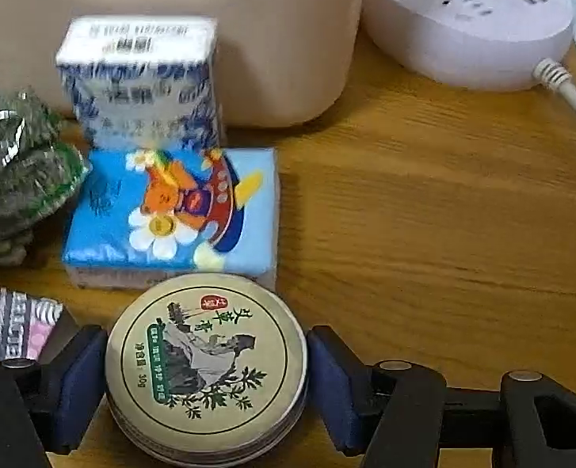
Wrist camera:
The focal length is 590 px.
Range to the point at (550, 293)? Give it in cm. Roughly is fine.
Somewhere near 20 centimetres.
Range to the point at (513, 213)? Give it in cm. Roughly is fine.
Somewhere near 22 centimetres.
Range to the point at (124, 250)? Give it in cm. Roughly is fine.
Somewhere near 18 centimetres.
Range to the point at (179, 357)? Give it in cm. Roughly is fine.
Somewhere near 13 centimetres.
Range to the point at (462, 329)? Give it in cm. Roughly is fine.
Somewhere near 19 centimetres.
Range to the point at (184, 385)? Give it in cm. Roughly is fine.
Somewhere near 13 centimetres.
